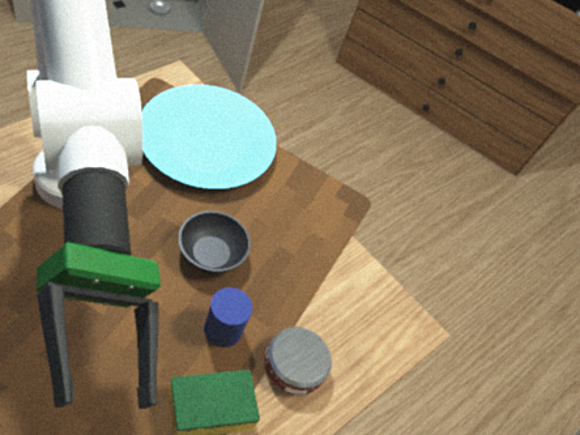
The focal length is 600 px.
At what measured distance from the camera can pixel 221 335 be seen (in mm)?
766

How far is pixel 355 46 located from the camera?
2613 mm

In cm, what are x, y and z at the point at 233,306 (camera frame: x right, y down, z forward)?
(-7.3, 11.3, 75.7)

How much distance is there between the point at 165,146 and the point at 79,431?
1.544 feet

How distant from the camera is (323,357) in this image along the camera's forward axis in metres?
0.785

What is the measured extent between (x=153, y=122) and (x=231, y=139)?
0.437 ft

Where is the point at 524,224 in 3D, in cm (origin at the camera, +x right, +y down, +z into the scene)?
(87.9, 3.1, 241.6)

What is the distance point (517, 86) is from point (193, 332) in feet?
6.276

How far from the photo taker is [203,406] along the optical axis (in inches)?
27.48

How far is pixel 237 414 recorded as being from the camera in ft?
2.308

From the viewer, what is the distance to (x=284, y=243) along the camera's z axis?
36.30 inches

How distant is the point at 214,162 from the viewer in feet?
3.210

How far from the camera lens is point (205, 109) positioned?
3.415 feet

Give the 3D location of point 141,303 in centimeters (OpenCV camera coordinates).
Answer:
(-13.1, 7.6, 51.8)

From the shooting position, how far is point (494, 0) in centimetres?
211.5
